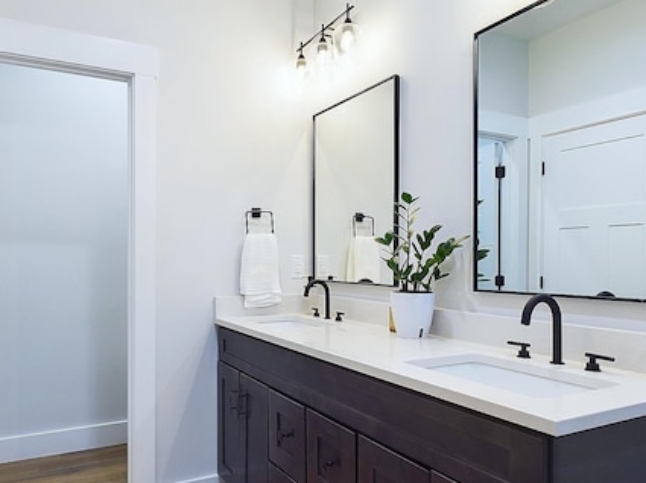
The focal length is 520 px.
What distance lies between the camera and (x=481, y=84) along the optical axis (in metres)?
1.88

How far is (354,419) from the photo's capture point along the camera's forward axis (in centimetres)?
153

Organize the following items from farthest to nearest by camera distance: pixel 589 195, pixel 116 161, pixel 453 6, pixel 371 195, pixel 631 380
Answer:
1. pixel 116 161
2. pixel 371 195
3. pixel 453 6
4. pixel 589 195
5. pixel 631 380

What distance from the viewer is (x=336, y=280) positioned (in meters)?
2.65

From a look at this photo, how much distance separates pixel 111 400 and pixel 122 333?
431 mm

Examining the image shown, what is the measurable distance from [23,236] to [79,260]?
35 centimetres

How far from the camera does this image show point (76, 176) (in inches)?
123

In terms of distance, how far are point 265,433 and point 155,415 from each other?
25.9 inches

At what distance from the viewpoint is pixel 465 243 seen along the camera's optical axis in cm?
193

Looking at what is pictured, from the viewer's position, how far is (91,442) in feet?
10.2

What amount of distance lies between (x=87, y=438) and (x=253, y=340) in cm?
168

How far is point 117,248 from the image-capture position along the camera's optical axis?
326 cm

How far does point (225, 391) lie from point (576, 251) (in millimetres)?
1679

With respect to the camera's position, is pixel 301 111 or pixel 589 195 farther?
pixel 301 111

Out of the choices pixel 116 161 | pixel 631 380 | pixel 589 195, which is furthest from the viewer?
pixel 116 161

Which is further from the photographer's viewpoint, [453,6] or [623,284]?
[453,6]

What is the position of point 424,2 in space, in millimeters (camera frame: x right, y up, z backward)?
(405, 963, -2162)

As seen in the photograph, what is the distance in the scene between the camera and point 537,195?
1703 mm

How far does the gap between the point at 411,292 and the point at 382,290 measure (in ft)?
1.34

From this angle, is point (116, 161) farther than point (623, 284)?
Yes

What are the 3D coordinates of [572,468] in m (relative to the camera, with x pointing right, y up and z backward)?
(0.48, -0.44, -1.02)

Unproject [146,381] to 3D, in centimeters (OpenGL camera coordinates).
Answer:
(-84, -67, -237)

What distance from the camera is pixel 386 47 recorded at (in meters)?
2.37
